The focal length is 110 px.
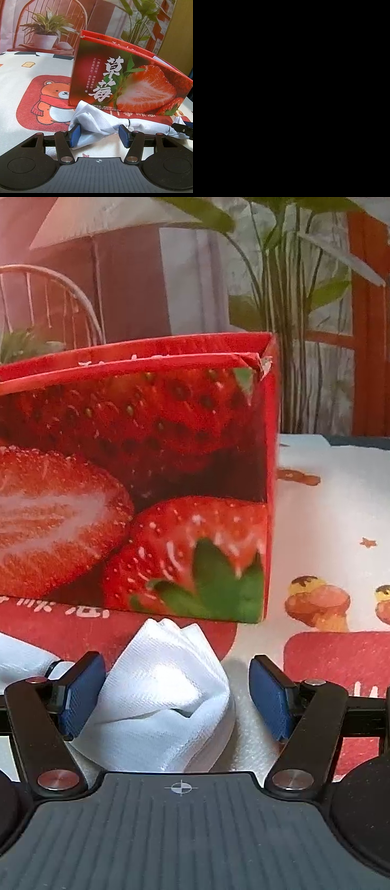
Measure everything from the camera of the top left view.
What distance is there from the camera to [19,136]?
4.93 inches

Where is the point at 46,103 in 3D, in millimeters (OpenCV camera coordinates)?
(-96, 13, 196)

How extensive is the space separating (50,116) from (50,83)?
109 mm

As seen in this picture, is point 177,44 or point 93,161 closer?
point 93,161

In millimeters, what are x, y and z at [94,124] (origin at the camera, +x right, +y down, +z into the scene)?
(-2, 35, 133)

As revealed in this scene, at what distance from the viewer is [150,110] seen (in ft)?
0.80

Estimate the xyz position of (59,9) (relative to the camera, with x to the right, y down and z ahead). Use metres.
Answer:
(-0.206, -0.481, 0.446)

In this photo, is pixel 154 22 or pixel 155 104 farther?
pixel 154 22

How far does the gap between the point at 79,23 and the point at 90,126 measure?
59.8 centimetres

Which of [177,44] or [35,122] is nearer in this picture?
[35,122]

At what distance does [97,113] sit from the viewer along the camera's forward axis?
0.14 metres

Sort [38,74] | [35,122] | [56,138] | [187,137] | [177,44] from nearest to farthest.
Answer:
1. [56,138]
2. [35,122]
3. [187,137]
4. [38,74]
5. [177,44]

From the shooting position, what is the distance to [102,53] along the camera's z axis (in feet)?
0.50

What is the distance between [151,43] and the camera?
2.083 ft

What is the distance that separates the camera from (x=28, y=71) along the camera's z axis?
27.2 centimetres

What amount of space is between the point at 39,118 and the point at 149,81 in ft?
0.68

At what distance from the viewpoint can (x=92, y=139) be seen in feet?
0.44

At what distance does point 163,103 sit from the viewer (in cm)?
23.6

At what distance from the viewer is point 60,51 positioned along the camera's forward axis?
606 mm

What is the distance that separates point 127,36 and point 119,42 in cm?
32.4

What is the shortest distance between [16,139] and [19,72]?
220 millimetres

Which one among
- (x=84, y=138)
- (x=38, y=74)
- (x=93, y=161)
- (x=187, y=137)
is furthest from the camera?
(x=38, y=74)

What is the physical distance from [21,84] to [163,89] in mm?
325
